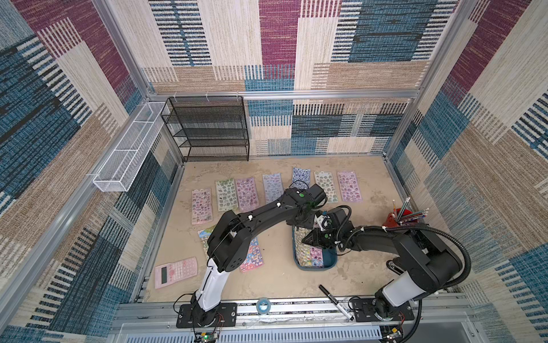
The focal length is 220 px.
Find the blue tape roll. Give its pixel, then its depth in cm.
(263, 305), 77.9 cm
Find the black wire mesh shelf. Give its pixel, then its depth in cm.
(203, 128), 112.0 cm
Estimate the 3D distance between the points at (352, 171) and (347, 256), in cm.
46.2
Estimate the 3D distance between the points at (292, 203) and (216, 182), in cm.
61.5
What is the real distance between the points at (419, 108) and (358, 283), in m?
0.819
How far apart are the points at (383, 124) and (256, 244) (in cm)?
86.9
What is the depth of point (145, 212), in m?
0.931
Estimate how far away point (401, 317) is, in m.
0.735
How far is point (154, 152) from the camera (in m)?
1.012
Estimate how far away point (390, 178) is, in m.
1.135
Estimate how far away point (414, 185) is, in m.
1.051
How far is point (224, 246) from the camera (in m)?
0.524
